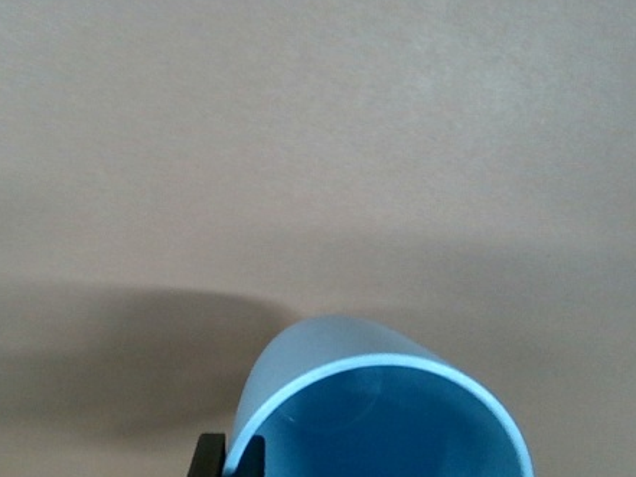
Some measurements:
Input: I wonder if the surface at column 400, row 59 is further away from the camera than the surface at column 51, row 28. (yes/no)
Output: Yes
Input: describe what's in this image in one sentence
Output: A blue cup sits at the bottom of the frame with black gripper fingertips at its rim, against a plain beige surface with a soft shadow to the left.
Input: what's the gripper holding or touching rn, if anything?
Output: It has a blue cup by the rim, with one black finger inside and one outside.
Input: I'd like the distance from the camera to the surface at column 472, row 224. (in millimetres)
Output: 284
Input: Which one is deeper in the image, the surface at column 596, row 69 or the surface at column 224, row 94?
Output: surface at column 596, row 69
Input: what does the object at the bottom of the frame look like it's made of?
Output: It looks like smooth plastic.
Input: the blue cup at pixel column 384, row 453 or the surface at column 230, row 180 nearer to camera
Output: blue cup at pixel column 384, row 453
